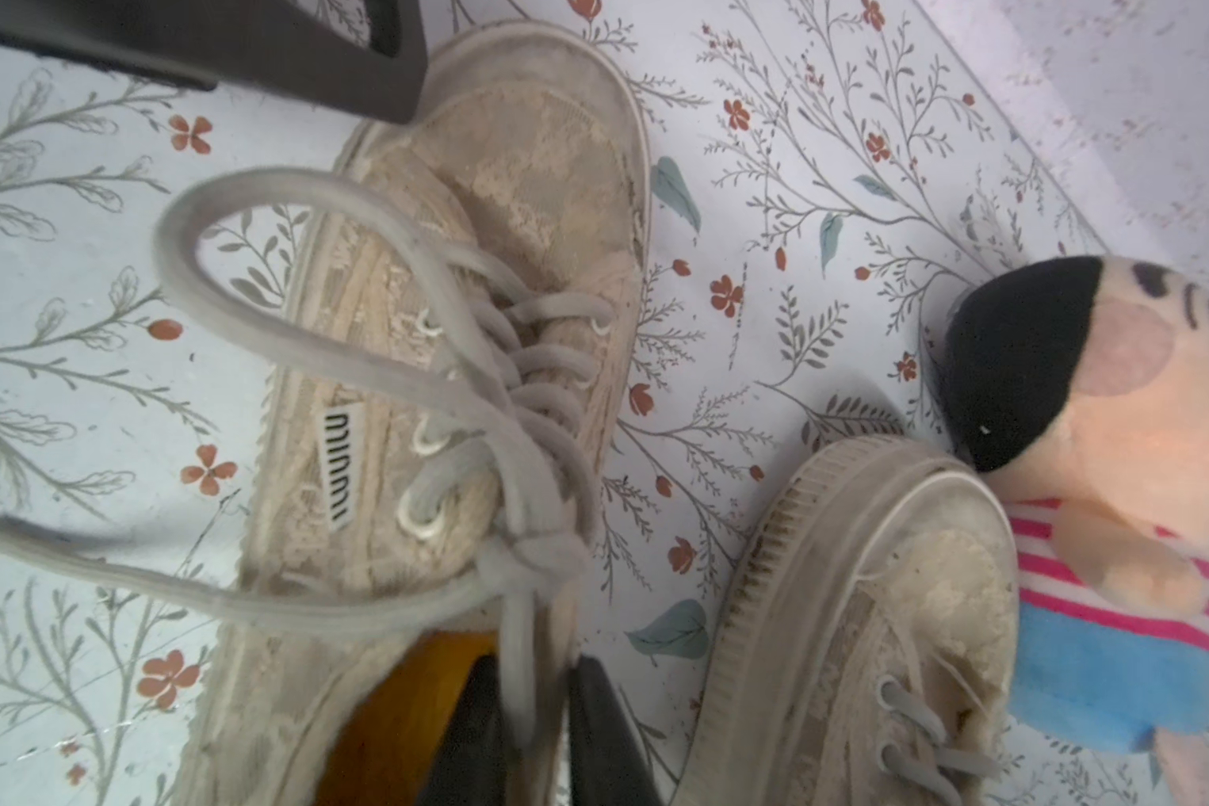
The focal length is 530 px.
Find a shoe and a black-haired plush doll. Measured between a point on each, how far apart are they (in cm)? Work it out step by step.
Shoe: at (863, 649), depth ~ 16.0 cm
Black-haired plush doll: at (1122, 414), depth ~ 17.7 cm
Gap across the image ~ 11.7 cm
Depth gap = 17.7 - 16.0 = 1.7 cm
Straight-line distance = sqrt(gap across the image**2 + depth gap**2) = sqrt(11.7**2 + 1.7**2) = 11.8 cm
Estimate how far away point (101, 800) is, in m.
0.131
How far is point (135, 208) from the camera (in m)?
0.151
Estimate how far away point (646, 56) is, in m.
0.228
